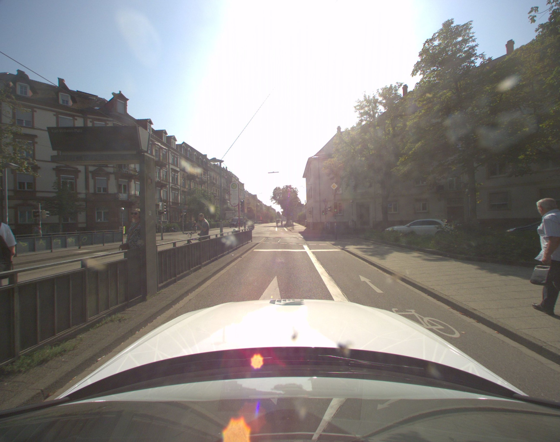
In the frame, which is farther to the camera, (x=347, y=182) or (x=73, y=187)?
(x=73, y=187)

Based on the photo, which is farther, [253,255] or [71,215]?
[71,215]

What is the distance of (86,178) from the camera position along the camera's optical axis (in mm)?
26778

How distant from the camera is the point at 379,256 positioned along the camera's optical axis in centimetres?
819

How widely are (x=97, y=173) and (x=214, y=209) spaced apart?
784 inches

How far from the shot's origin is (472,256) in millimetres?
6441

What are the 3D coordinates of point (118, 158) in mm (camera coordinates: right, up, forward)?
(-3154, 1158, 3990)

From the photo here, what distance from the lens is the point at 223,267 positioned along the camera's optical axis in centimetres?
673

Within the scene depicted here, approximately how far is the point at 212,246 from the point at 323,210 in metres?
19.8

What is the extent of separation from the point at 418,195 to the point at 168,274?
26.9 metres

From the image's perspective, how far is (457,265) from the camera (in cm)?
605

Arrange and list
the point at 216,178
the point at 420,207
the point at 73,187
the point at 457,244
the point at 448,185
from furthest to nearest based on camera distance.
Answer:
the point at 216,178
the point at 73,187
the point at 420,207
the point at 448,185
the point at 457,244

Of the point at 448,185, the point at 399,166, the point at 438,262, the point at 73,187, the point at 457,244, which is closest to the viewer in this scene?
the point at 438,262

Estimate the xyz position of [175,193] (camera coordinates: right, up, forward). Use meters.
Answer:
(-21.52, 5.12, 41.80)

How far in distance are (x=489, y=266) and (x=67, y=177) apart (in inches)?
1527

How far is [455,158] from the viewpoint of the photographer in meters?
10.8

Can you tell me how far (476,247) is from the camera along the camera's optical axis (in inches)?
255

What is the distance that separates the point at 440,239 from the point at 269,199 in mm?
61734

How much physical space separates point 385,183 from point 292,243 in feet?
48.1

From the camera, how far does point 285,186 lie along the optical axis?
70.1 meters

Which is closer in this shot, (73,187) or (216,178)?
(73,187)

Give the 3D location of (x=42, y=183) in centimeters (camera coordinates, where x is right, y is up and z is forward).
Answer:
(-2838, 416, 2463)

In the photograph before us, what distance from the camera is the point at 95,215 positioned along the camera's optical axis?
1075 inches
